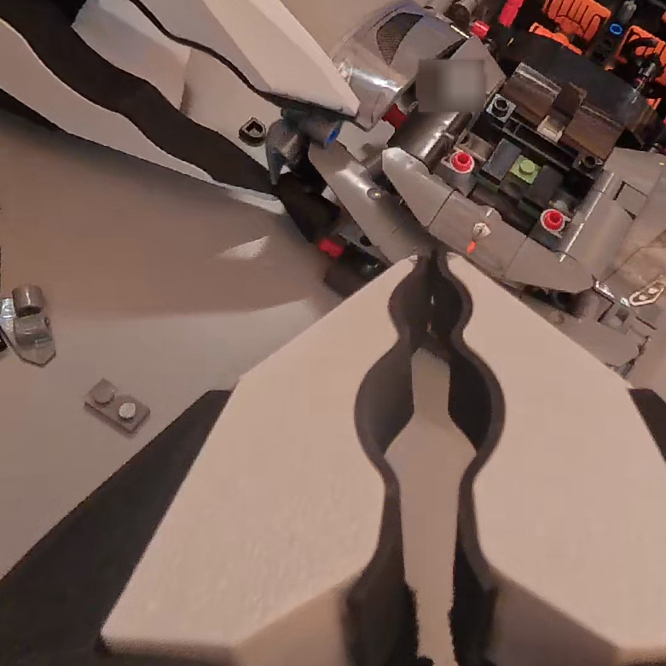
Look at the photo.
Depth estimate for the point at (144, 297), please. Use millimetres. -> 221 millimetres
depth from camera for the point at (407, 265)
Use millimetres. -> 123 millimetres
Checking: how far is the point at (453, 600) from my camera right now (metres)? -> 0.181 metres
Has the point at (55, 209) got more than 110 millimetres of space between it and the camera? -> yes
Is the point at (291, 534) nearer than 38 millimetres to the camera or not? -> no
